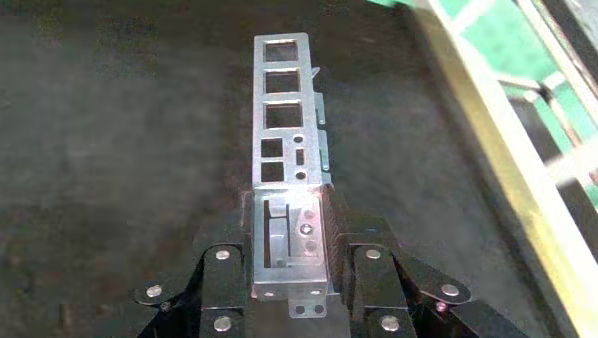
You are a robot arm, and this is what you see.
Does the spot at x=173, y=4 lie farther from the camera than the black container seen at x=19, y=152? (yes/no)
Yes.

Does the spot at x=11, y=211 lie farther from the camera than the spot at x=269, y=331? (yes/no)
No.

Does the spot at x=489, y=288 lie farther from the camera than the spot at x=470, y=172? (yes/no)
No.

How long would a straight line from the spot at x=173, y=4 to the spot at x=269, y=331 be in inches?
I'd say 7.2 in.

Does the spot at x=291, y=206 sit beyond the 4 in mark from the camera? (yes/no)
Yes.

